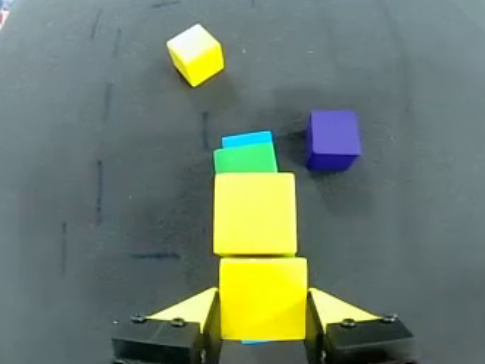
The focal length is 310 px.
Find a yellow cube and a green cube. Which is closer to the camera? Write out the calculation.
Yellow cube: at (263, 290), depth ≈ 10.0 cm
Green cube: at (246, 158), depth ≈ 15.1 cm
Compare the depths: 10.0 < 15.1
Closer: yellow cube
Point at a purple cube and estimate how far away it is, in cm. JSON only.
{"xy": [333, 146], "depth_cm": 18.4}
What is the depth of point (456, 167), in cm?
21.3
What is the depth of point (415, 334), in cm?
17.7
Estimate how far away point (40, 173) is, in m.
0.210
